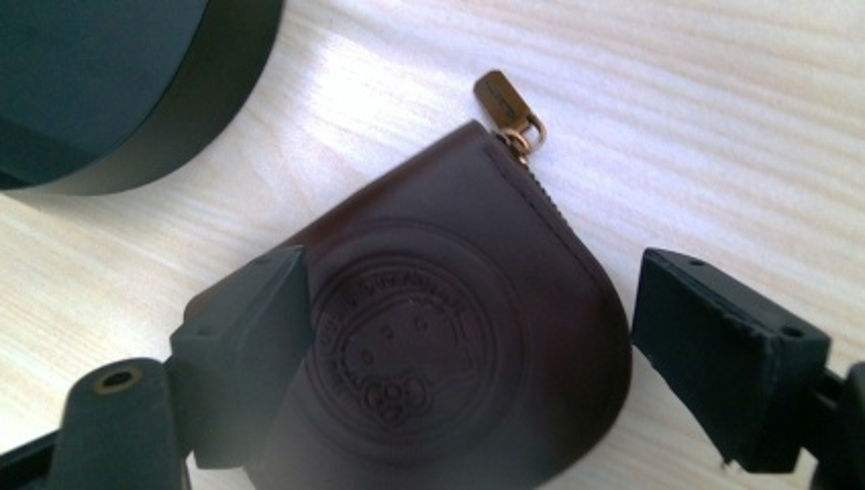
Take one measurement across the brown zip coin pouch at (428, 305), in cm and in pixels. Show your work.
Physical size ≈ 7.4 cm
Edge pixels: (313, 306), (621, 304)
Apparent size = sqrt((621 - 313)^2 + (306 - 304)^2) = 308 px
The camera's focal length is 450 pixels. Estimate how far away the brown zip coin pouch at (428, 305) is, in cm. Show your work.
Depth = focal length * physical size / apparent size = 450 * 7.4 / 308 = 10.8 cm
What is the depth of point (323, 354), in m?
0.113
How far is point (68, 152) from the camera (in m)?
0.151
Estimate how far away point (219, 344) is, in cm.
6.2
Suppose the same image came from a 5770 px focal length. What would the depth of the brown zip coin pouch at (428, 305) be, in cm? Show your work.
Depth = focal length * physical size / apparent size = 5770 * 7.4 / 308 = 138.6 cm
